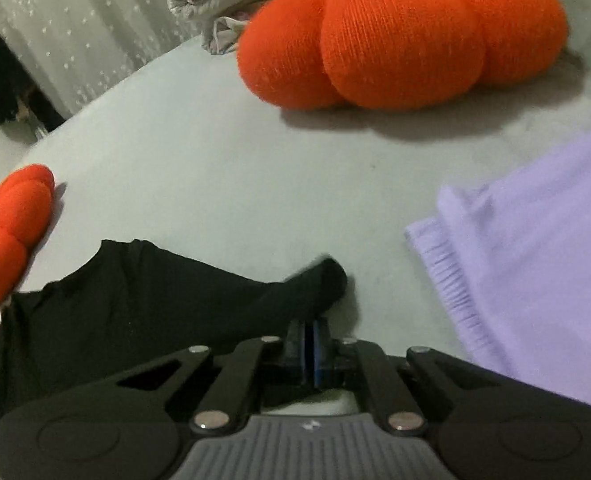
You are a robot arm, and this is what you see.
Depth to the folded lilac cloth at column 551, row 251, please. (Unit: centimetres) 13.2 cm
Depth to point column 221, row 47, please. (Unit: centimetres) 66.5 cm
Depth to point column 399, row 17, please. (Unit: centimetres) 19.2 cm
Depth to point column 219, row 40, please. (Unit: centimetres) 65.1 cm
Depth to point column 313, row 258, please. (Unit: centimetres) 22.1 cm
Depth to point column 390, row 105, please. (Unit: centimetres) 25.9 cm
